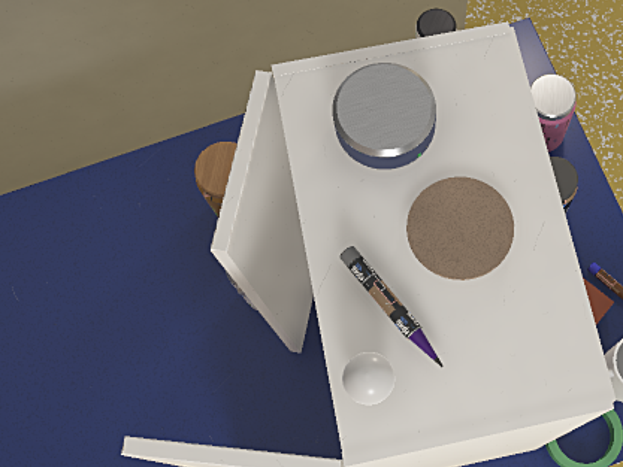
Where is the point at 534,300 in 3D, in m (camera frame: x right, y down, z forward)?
(0.177, 0.054, 0.662)

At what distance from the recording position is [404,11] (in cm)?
158.3

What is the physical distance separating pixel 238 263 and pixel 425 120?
204 millimetres

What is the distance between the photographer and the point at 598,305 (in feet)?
3.471

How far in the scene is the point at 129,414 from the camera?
114.3 centimetres

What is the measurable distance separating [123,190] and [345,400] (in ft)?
2.239

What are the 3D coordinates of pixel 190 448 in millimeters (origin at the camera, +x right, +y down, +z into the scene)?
(-91, 164, 659)

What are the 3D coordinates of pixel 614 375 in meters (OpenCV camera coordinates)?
(0.370, 0.174, 1.000)

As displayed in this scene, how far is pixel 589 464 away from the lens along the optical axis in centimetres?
102.5

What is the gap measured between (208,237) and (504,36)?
1.936ft

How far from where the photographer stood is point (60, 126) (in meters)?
1.591

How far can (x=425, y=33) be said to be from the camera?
1118 mm

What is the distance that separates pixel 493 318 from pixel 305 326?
502mm

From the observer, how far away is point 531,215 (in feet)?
2.246

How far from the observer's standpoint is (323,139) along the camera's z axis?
28.64 inches

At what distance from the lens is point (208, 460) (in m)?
0.655
